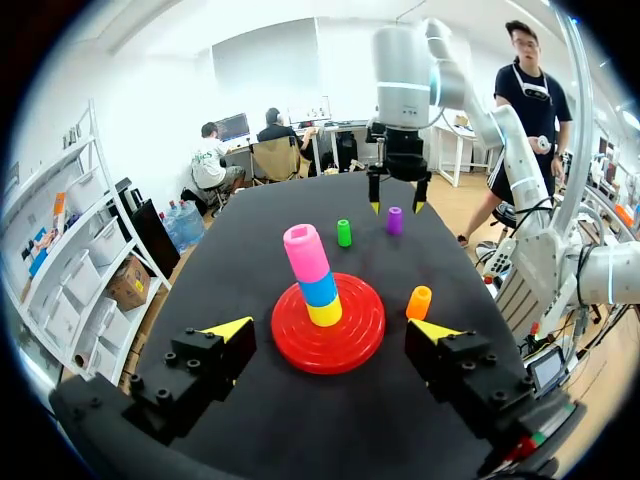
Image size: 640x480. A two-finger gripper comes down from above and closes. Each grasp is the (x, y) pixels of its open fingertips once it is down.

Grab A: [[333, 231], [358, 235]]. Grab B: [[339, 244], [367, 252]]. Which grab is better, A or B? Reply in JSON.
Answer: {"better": "A", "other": "misses"}

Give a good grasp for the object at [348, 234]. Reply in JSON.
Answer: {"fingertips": [[333, 236], [355, 234]]}

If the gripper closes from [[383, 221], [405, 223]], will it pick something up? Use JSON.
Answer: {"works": true}

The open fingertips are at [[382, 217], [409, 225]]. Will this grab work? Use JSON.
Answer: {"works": true}

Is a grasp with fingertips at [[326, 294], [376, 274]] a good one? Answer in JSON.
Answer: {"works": false, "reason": "finger_hits_object"}

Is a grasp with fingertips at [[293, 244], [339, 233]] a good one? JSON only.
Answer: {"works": false, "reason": "slips"}

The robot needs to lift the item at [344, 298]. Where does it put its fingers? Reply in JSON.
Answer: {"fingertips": [[280, 264], [334, 252]]}

